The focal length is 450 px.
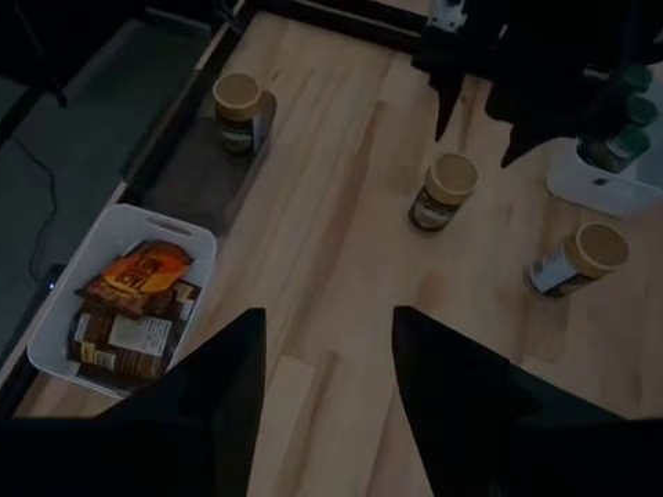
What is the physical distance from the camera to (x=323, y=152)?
654 mm

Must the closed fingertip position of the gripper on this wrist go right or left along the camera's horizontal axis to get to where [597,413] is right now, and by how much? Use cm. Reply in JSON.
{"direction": "right", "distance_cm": 3.6}

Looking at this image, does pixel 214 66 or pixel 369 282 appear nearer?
pixel 369 282

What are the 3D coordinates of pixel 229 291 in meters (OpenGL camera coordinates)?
(-0.127, -0.054, -0.546)

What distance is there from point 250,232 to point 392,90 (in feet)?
1.103

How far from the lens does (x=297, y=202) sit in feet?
2.010

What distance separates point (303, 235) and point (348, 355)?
0.166m

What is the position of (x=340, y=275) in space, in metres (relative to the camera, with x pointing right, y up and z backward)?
(0.010, -0.034, -0.573)

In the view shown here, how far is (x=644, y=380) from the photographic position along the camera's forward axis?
56.4 centimetres

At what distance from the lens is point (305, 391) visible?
1.665 feet

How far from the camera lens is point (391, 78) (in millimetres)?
733

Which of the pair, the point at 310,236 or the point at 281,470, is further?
the point at 310,236

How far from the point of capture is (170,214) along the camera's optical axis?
0.577 meters

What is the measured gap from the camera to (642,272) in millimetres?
629

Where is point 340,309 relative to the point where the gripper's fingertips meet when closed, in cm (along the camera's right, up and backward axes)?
(0.9, -5.6, -44.4)

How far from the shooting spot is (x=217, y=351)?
7.7cm

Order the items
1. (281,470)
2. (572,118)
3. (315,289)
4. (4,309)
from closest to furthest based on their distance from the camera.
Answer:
(572,118) → (281,470) → (315,289) → (4,309)

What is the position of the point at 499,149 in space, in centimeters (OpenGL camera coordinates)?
(24.9, 14.8, -69.3)

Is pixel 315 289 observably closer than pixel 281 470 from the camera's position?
No

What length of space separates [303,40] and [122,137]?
3.655 ft

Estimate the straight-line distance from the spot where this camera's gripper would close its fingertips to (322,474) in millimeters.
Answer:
426

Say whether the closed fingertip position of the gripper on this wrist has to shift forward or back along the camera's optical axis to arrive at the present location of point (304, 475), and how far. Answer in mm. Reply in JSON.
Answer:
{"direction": "forward", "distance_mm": 361}

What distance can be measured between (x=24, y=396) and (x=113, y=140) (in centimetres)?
133.1

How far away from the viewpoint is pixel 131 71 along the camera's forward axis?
1.730 meters

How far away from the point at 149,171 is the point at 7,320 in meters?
1.053

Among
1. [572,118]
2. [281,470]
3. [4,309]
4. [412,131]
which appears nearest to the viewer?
[572,118]

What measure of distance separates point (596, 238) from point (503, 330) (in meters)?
0.148
